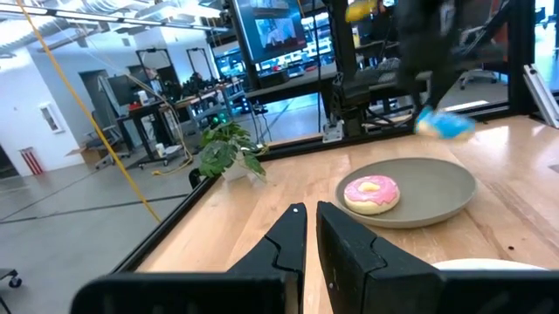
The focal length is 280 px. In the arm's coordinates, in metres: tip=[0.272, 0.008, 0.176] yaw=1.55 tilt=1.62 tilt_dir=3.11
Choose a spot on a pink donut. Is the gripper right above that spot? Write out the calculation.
Pink donut: at (372, 192)
Spot straight below the gripper: below the image
Gap right in the image ~ 0.090 m
Gap up in the image ~ 0.285 m
Image right, in the arm's axes = (cos(yaw), sin(yaw)) = (cos(1.55), sin(1.55)) = (0.021, 1.000)
Image up, in the arm's axes = (-sin(yaw), cos(yaw)) = (-1.000, 0.021)
Move = gap right * image right + gap up * image up = 0.090 * (0.021, 1.000) + 0.285 * (-1.000, 0.021) = (-0.283, 0.096) m
Target = tip + move = (0.272, 0.008) + (-0.283, 0.096) = (-0.011, 0.104) m
Length of the move = sqrt((-0.283)**2 + 0.096**2) = 0.299 m
Lined up (within 0.02 m)? 0.299 >= 0.02, so no
